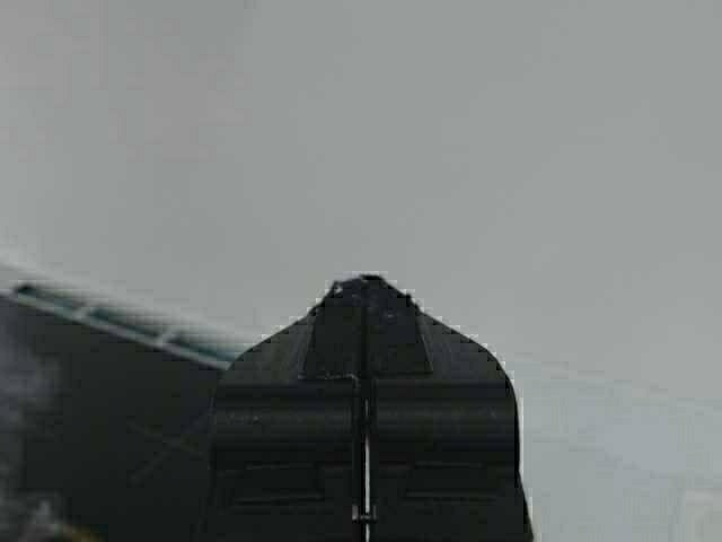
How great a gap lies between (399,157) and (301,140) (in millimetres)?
139

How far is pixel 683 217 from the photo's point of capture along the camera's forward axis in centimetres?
63.2

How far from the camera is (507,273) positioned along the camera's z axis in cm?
76.0

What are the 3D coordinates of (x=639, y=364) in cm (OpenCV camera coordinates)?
(23.9, 11.0, 71.3)

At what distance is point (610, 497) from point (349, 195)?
0.430 metres

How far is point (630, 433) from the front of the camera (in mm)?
751

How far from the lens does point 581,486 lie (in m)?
0.748

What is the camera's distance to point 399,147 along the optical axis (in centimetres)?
77.6

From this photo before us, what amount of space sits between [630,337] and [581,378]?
8.0cm

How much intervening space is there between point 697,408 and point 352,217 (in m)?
0.422

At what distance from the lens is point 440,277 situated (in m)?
0.813

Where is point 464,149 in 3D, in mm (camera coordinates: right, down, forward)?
(68, -104, 731)

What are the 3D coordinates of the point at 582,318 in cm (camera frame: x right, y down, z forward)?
(18.7, 6.7, 73.0)

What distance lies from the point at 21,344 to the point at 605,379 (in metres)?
0.745

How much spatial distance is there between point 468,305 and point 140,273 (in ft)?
1.974

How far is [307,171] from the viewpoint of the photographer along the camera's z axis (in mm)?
869

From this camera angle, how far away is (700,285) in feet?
2.127

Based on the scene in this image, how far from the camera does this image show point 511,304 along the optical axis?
77.2cm
